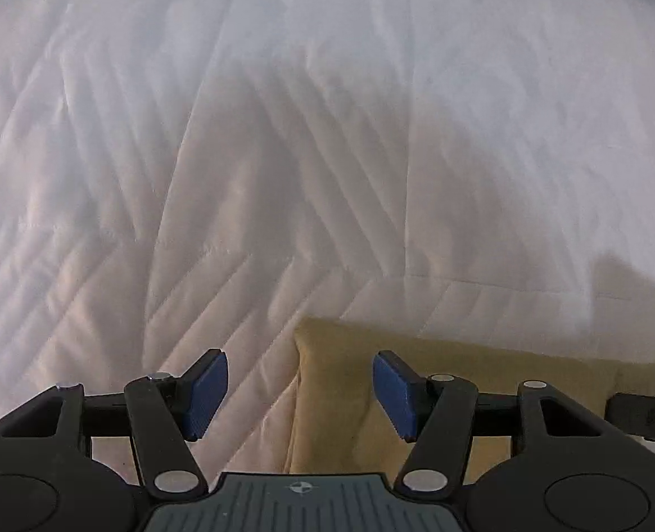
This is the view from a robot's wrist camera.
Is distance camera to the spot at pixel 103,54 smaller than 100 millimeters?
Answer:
no
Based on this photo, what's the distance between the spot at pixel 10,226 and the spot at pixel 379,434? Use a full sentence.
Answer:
The 3D distance between the spot at pixel 10,226 and the spot at pixel 379,434 comes to 241 millimeters.
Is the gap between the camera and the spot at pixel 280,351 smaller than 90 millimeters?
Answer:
no
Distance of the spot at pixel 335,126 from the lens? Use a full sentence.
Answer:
The distance from the camera to the spot at pixel 335,126 is 238 millimeters.
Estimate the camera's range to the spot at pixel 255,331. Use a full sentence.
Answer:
The spot at pixel 255,331 is at a depth of 209 millimeters.
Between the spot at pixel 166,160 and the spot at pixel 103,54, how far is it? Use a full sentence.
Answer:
From the spot at pixel 103,54 to the spot at pixel 166,160 it is 103 millimeters.
